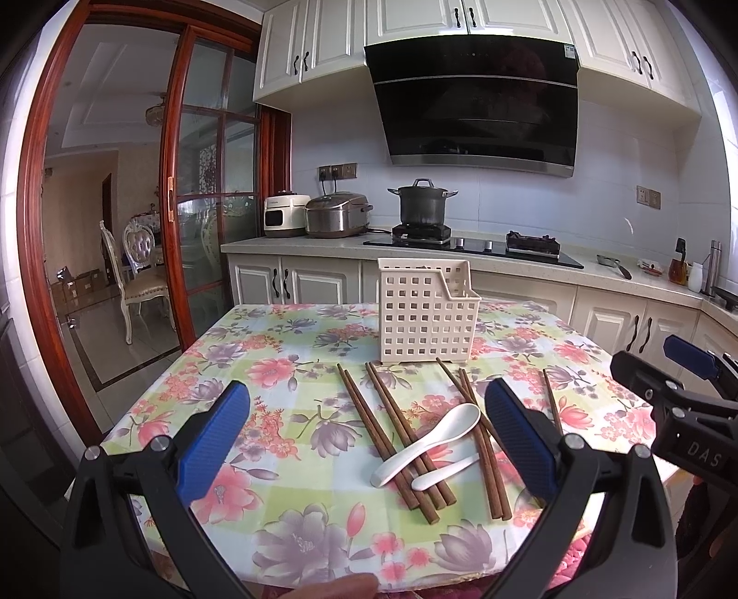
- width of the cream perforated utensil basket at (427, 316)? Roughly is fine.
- 0.15 m
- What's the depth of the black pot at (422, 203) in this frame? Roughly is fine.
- 1.06 m
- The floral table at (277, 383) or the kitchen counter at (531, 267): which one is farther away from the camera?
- the kitchen counter
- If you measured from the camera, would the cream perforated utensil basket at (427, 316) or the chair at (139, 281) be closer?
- the cream perforated utensil basket
